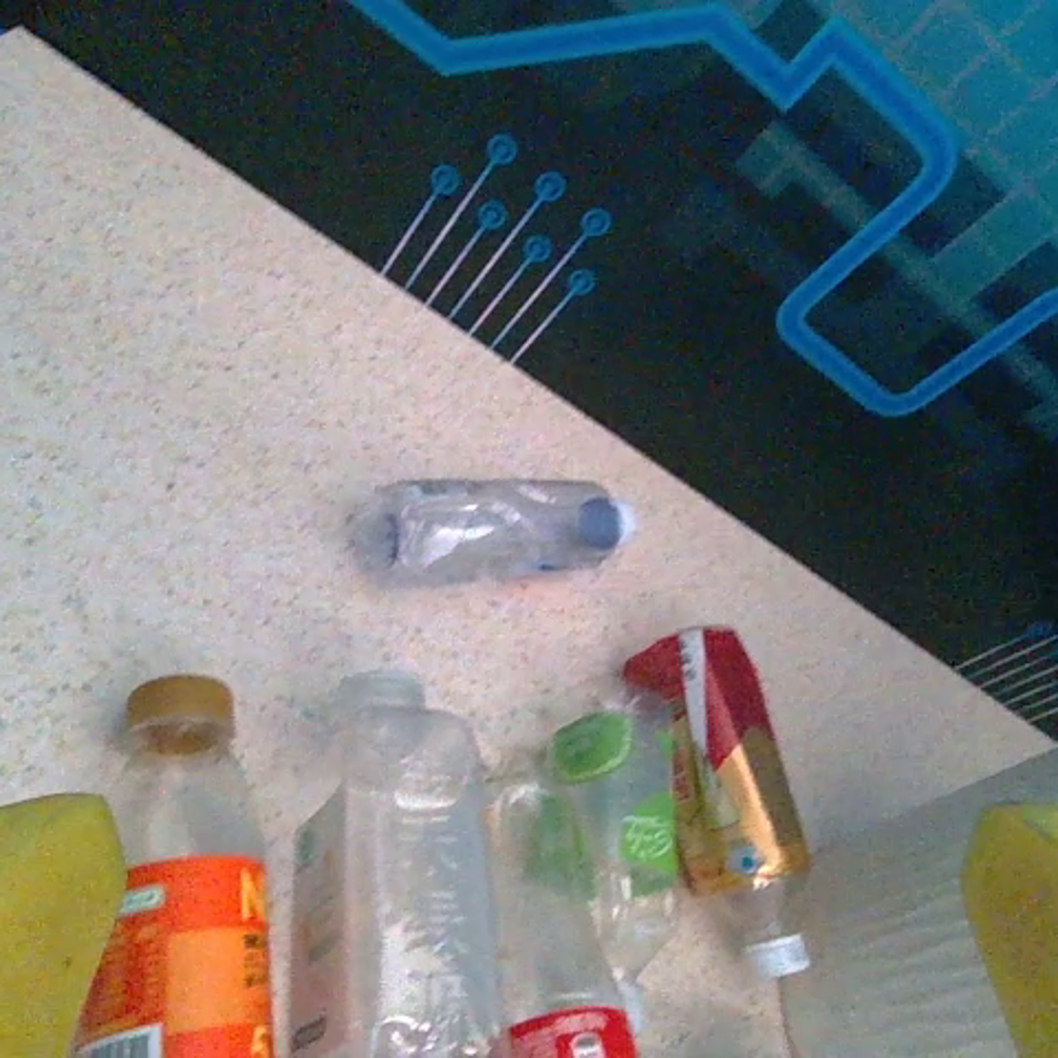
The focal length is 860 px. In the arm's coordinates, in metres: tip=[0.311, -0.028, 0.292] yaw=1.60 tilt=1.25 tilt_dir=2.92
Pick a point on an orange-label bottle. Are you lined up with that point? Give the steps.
Orange-label bottle: pixel (179, 990)
Spot straight below the gripper: below the picture
Error right in the picture ≈ 0.026 m
Error up in the picture ≈ 0.022 m
Picture right, in the arm's axes = (cos(yaw), sin(yaw)) = (cos(1.60), sin(1.60)) = (-0.029, 1.000)
Picture up, in the arm's axes = (-sin(yaw), cos(yaw)) = (-1.000, -0.029)
Move = error right × picture right + error up × picture up = 0.026 × (-0.029, 1.000) + 0.022 × (-1.000, -0.029) = (-0.023, 0.025) m
Goal = tip + move = (0.311, -0.028) + (-0.023, 0.025) = (0.288, -0.003) m
Distance to move = √((-0.023)² + 0.025²) = 0.034 m
Lined up (within 0.02 m)? 0.034 ≥ 0.02, so no
